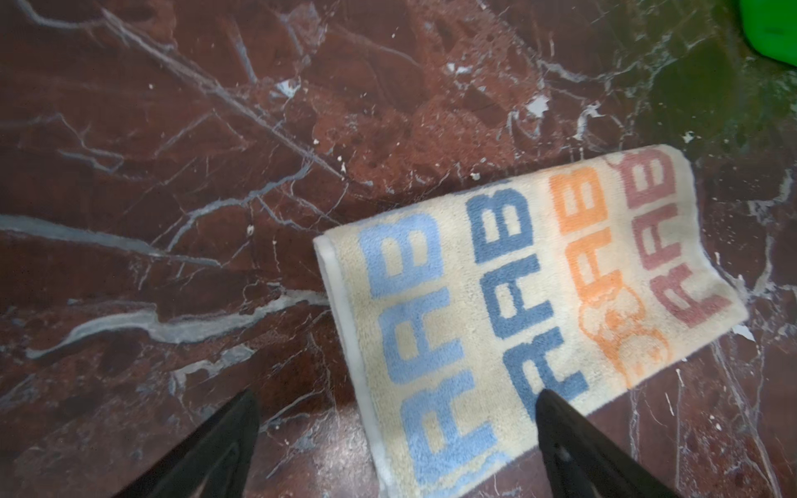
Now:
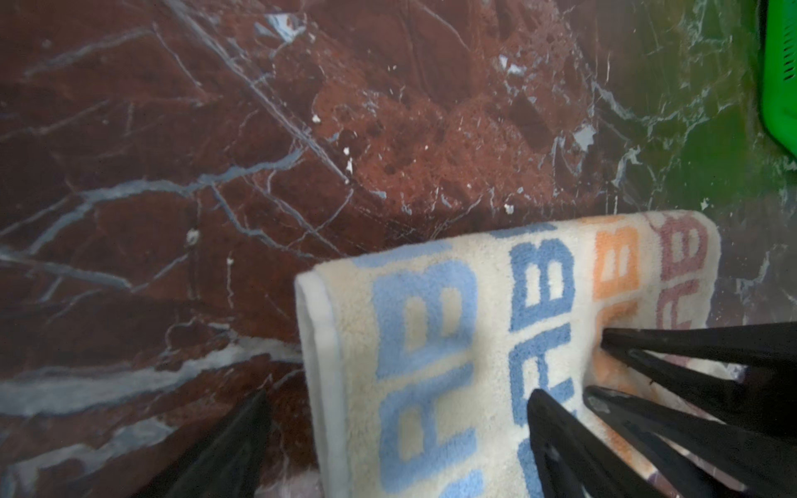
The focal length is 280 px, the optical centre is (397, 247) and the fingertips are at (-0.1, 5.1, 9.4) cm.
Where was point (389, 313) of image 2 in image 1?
[371, 248]
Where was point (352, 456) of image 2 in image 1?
[363, 351]
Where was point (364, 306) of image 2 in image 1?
[353, 245]
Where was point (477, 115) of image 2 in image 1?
[436, 111]
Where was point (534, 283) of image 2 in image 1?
[491, 224]
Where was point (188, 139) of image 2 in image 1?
[240, 171]
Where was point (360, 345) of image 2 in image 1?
[354, 268]
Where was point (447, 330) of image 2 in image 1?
[418, 261]
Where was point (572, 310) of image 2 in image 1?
[534, 243]
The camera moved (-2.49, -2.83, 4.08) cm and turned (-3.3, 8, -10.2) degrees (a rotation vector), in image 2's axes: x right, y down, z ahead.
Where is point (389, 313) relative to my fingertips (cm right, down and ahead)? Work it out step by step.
In image 1: (371, 248)
Lens distortion: small
With the camera's turn undone = (371, 248) rotated by (3.3, -8, 10.2) degrees = (333, 223)
Disparity in y = 223 - 313 = -90 px
Pixels from centre = 223 - 247 = -24 px
Depth = (focal length * move down - pixels from centre * move ahead) / disparity = (280 * (-2.83) - (-24) * 4.08) / (-90) = (-792.4 - (-97.92)) / (-90) = -694.48 / (-90) = 7.7 cm
Right of the camera = (x - centre x) * depth / focal length = (389 - 397) * 7.7 / 280 = -0.2 cm
Down from the camera = (y - centre y) * depth / focal length = (313 - 247) * 7.7 / 280 = 1.8 cm
From the fingertips = (right, down, depth) - fingertips = (-0.2, 1.8, 7.7) - (-0.1, 5.1, 9.4) = (-0.1, -3.3, -1.7) cm
Is that point where the fingertips would close? no
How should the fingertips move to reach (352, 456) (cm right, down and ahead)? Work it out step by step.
In image 1: (363, 351)
Lens distortion: small
With the camera's turn undone = (363, 351) rotated by (3.3, -8, 10.2) degrees = (307, 325)
Disparity in y = 325 - 456 = -131 px
Pixels from centre = 325 - 247 = 78 px
Depth = (focal length * move down - pixels from centre * move ahead) / disparity = (280 * (-2.83) - 78 * 4.08) / (-131) = (-792.4 - 318.24) / (-131) = -1110.64 / (-131) = 8.5 cm
Right of the camera: about -1.4 cm
Down from the camera: about 5.9 cm
From the fingertips = (right, down, depth) - fingertips = (-1.4, 5.9, 8.5) - (-0.1, 5.1, 9.4) = (-1.3, 0.8, -0.9) cm
Is that point where the fingertips would close? yes
